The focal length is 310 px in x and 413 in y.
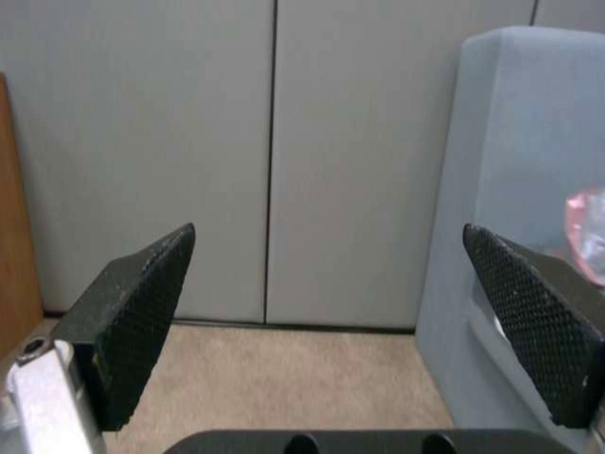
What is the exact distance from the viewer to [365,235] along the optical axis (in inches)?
31.26

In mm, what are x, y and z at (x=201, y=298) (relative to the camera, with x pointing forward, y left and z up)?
(832, 277, -150)

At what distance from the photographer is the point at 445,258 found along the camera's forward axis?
0.677 m

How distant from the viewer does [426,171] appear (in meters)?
0.750

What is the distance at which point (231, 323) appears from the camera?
81.4 centimetres

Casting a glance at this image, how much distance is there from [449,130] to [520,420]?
1.482 ft

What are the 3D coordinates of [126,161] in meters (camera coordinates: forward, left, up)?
(0.713, 0.414, 0.112)

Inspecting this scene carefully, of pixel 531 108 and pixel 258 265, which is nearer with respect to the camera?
pixel 531 108

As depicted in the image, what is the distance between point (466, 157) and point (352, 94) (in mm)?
260

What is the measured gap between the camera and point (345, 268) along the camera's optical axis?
0.818 meters

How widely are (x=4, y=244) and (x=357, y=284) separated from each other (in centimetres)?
80.9

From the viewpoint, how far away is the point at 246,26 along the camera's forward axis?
64.0 cm

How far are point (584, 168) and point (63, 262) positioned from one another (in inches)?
45.86

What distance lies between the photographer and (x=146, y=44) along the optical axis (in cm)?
64.1

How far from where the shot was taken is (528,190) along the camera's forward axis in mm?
582

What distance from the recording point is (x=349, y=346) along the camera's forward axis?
0.785 meters

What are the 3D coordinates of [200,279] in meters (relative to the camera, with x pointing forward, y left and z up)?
(0.813, 0.274, -0.107)

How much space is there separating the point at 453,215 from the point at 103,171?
800 millimetres

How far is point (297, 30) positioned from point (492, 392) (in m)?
0.622

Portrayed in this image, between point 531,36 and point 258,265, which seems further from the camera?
point 258,265
